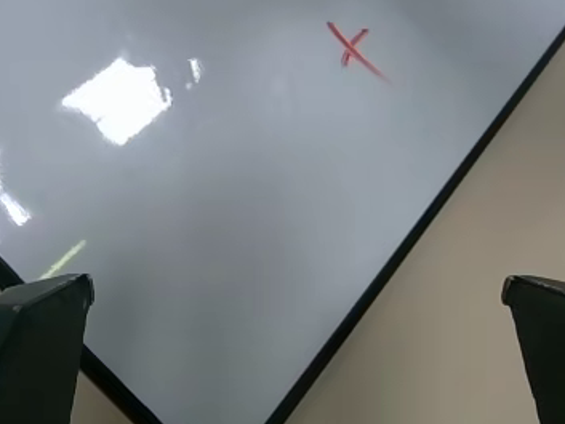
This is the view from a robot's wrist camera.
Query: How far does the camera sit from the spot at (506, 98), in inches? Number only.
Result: 9.7
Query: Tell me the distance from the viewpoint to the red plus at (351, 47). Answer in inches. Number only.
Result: 8.2
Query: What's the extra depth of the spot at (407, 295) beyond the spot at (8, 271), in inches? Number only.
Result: 2.6
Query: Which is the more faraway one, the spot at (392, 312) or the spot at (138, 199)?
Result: spot at (392, 312)
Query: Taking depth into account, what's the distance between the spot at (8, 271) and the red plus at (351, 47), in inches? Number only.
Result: 5.1
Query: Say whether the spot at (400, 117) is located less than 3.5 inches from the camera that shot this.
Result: nope
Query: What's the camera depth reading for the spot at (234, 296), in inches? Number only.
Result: 6.5
